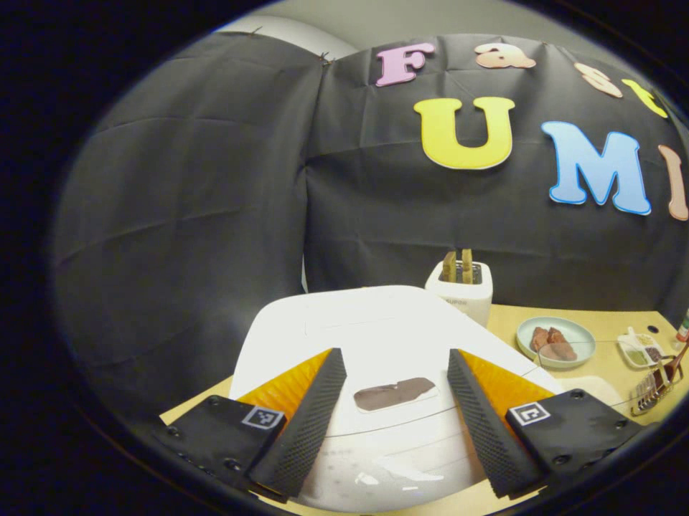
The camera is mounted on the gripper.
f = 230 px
the point at (525, 396) camera depth	6.2 cm
less depth (the point at (224, 189) vs the point at (252, 304))	the point at (224, 189)
the point at (405, 89) → the point at (525, 396) length	99.9 cm
the point at (311, 174) z-depth	90.7 cm
